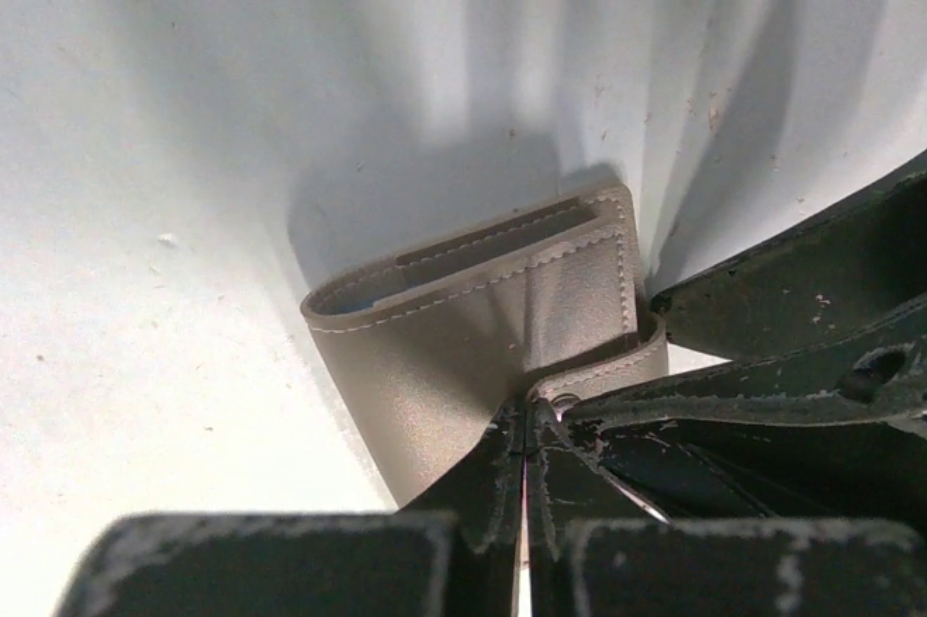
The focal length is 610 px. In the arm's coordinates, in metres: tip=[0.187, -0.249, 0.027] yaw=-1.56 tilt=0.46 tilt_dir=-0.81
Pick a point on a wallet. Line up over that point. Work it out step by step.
Wallet: pixel (497, 315)
Where the gripper would land: (503, 373)
Offset right in the picture ≈ -0.005 m
Offset up in the picture ≈ 0.026 m
Picture right, in the arm's axes = (cos(yaw), sin(yaw)) = (cos(-1.56), sin(-1.56)) = (0.011, -1.000)
Picture up, in the arm's axes = (-sin(yaw), cos(yaw)) = (1.000, 0.011)
Move = offset right × picture right + offset up × picture up = -0.005 × (0.011, -1.000) + 0.026 × (1.000, 0.011) = (0.026, 0.005) m
Goal = tip + move = (0.187, -0.249) + (0.026, 0.005) = (0.213, -0.244) m
Distance to move = √(0.026² + 0.005²) = 0.026 m
Lined up already (within 0.02 m)? 0.026 ≥ 0.02, so no
